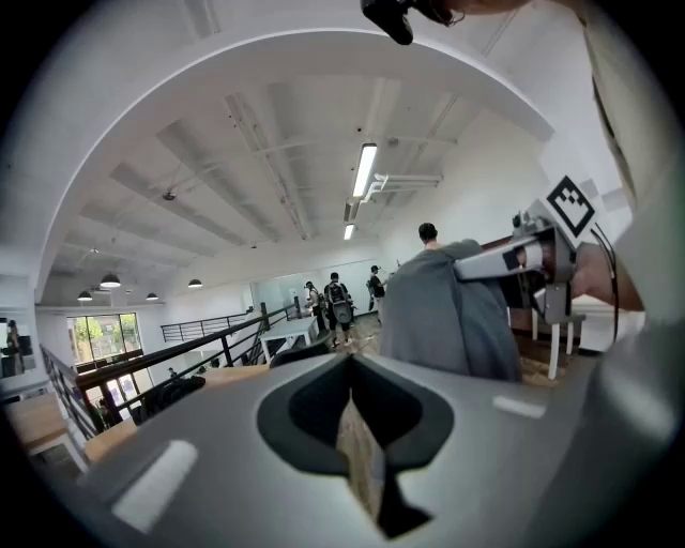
Is it pixel (352, 286) or pixel (217, 155) that's farther from the camera?
Pixel (352, 286) is the farther one.
Is it pixel (283, 221) or pixel (315, 245) that's farther from the camera?
Pixel (315, 245) is the farther one.
Is it pixel (236, 236) or pixel (219, 209) that's farther from the camera?
Pixel (236, 236) is the farther one.
Estimate how far pixel (283, 221) lies from pixel (236, 236) in the physical scene. Give it in feet.
Around 6.3 feet.
